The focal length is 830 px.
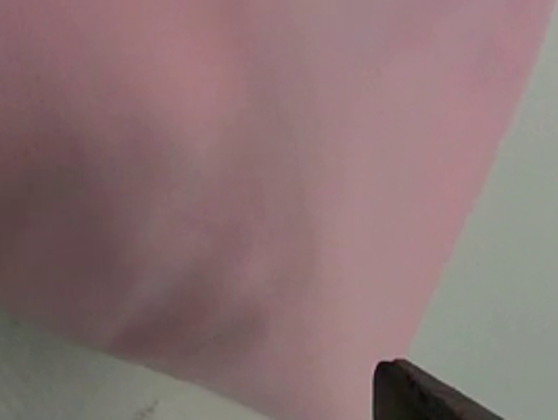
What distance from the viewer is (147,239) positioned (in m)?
0.193

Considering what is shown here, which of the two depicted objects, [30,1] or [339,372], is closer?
[30,1]

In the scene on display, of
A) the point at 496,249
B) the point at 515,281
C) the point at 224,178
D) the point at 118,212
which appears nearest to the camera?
the point at 118,212

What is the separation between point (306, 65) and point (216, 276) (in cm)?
5.9

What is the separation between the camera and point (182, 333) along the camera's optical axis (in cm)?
21.2

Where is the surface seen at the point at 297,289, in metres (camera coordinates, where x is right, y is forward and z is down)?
(0.005, 0.245, 0.024)

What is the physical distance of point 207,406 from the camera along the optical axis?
0.753 ft

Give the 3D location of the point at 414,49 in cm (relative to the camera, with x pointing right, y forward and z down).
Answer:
(3.9, 25.2, -4.7)

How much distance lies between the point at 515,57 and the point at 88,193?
180 millimetres

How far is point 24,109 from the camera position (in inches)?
6.23

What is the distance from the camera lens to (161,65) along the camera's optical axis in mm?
181

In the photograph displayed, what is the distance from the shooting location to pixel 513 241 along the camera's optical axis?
34.8cm

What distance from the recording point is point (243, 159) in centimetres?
21.0

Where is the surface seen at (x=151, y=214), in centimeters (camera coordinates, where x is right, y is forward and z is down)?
(-3.0, 19.2, 0.1)

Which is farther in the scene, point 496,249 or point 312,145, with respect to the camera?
point 496,249

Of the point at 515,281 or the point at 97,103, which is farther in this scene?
the point at 515,281

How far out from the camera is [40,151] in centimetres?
16.4

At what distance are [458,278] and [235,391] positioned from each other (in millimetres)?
121

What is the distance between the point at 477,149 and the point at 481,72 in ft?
0.095

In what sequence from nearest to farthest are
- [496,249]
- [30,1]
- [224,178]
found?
[30,1], [224,178], [496,249]

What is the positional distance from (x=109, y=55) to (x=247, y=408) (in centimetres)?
12.0

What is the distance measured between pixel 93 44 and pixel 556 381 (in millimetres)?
363

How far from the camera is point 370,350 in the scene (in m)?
0.286
